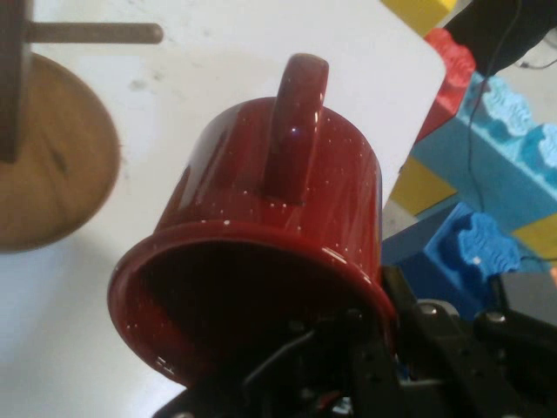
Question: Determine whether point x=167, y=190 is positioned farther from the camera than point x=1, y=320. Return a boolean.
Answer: True

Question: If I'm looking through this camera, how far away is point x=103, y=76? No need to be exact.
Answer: That's 15 in.

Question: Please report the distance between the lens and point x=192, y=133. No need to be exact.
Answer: It's 15 in away.

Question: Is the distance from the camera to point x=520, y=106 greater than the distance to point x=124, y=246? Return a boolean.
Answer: True

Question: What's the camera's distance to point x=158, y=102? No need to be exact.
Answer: The camera is 15 in from point x=158, y=102.

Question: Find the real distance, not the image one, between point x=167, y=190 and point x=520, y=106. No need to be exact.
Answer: roughly 24 in

